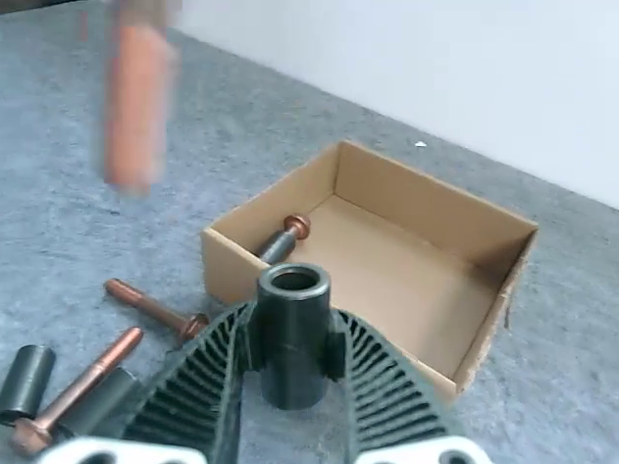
Which of the black sleeve seen at (293,330) and the box seen at (386,261) is at the front, depth-wise? Tell me briefly.
Answer: Pretty sure it's the black sleeve.
I want to know how far the point at (80,215) is from the black sleeve seen at (293,330). [millimeters] Tell me briefly.
Answer: approx 267 mm
which one is more distant the point at (15,380) or the point at (283,369)
Tell me briefly.
Answer: My answer is the point at (15,380).
